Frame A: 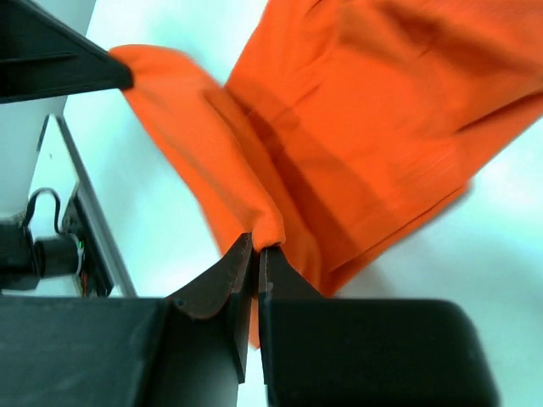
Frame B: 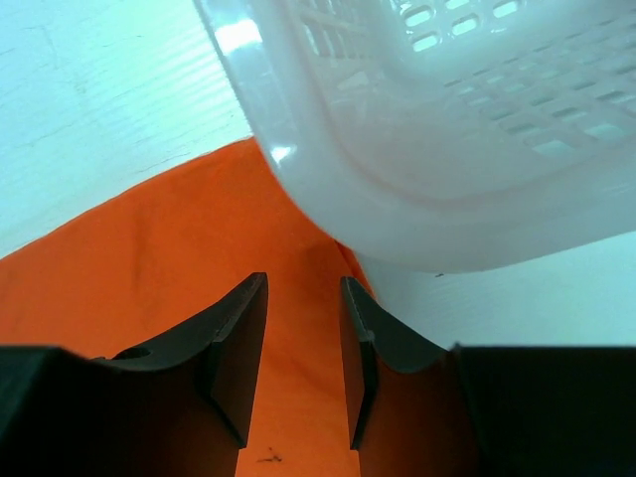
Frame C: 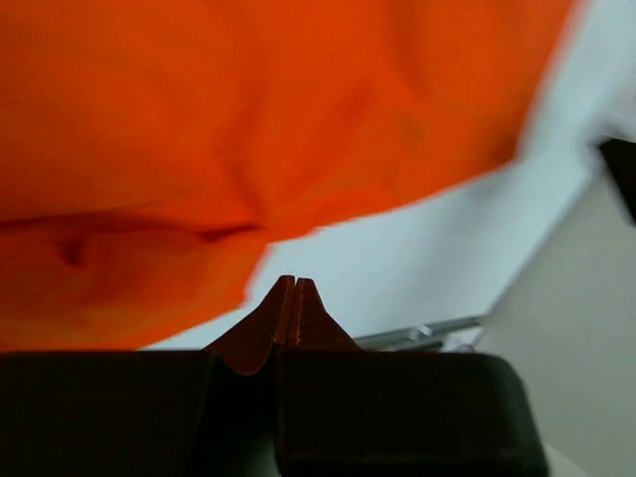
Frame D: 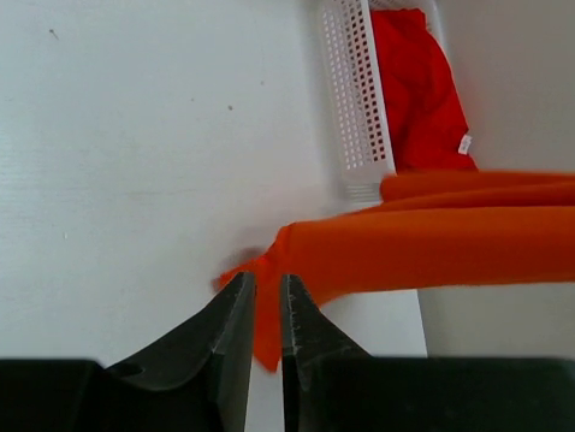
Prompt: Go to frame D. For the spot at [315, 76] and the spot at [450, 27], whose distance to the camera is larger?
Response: spot at [450, 27]

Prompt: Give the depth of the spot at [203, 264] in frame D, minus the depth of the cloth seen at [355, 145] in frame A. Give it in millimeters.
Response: 274

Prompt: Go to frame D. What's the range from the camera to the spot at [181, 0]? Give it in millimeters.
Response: 526

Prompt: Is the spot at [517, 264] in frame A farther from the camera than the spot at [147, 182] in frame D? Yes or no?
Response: No

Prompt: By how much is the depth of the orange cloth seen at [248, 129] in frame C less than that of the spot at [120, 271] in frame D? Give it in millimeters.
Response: 215

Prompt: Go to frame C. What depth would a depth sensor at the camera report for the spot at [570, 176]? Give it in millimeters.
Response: 642

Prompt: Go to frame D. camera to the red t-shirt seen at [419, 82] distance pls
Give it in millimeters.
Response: 759

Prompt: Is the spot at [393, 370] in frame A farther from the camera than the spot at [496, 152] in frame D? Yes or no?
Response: No

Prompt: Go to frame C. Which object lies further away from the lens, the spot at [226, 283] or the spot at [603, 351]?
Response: spot at [603, 351]

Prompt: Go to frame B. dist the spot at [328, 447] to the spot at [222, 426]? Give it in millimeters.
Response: 157

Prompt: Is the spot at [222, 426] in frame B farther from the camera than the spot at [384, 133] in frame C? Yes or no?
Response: No

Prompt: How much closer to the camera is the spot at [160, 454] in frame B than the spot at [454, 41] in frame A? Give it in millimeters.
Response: 120

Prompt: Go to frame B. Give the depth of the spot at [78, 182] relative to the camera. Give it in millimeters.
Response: 187

